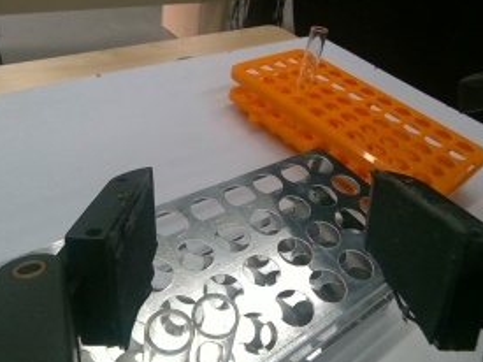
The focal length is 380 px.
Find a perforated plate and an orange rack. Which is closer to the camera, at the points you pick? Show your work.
Perforated plate: at (262, 236), depth: about 20.3 cm
Orange rack: at (345, 118), depth: about 37.0 cm
Depths: 20.3 < 37.0
Answer: perforated plate
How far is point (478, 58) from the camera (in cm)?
92.7
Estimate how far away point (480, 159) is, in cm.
34.4
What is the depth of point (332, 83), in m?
0.42
